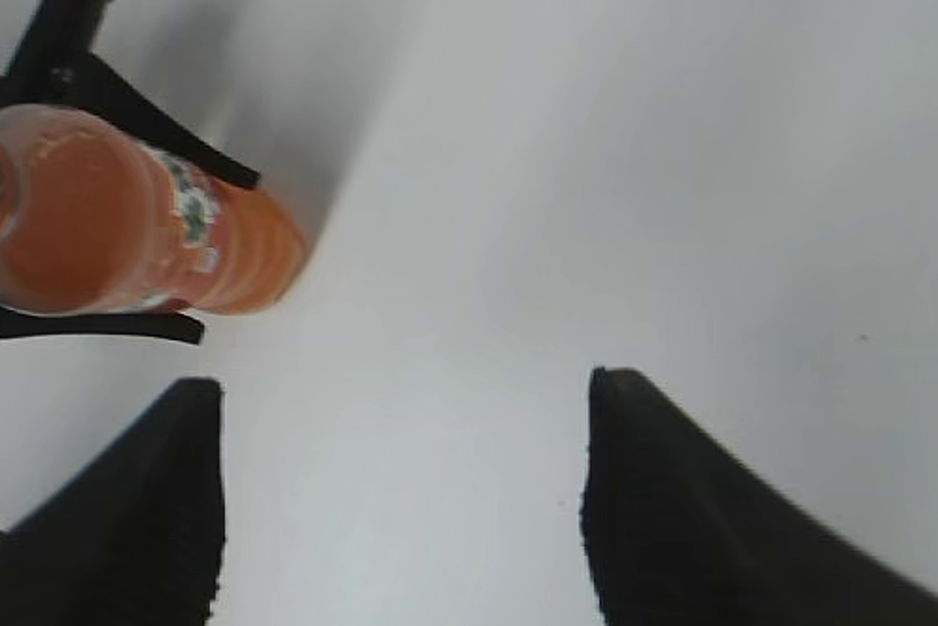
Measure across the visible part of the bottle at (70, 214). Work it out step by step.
Actual size ≈ 5.7 cm
Endpoints: (28, 311), (110, 126)
Apparent size = √((110 − 28)² + (311 − 126)²) = 202 px
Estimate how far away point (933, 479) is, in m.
0.384
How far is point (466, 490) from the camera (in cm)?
41.0
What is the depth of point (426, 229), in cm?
42.4
